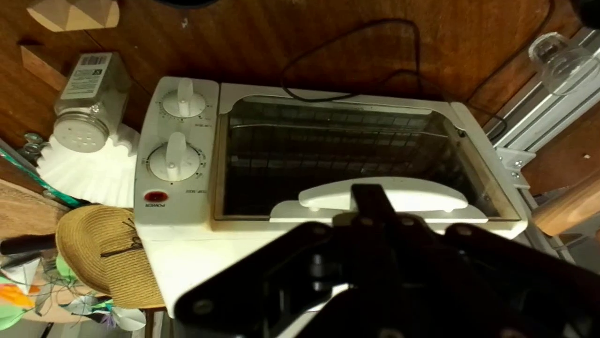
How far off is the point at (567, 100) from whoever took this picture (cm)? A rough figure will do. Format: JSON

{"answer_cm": 43}

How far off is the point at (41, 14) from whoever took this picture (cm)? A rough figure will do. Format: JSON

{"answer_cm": 30}

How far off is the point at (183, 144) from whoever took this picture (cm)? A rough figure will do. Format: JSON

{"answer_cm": 29}

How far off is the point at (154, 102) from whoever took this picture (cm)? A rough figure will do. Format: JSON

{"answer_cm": 33}

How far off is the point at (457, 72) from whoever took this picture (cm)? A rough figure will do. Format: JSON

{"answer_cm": 43}

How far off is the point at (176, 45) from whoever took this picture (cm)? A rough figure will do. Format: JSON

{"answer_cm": 36}

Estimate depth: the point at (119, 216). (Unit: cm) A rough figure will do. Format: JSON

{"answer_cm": 53}

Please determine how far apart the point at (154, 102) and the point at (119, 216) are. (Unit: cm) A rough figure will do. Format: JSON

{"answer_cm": 27}

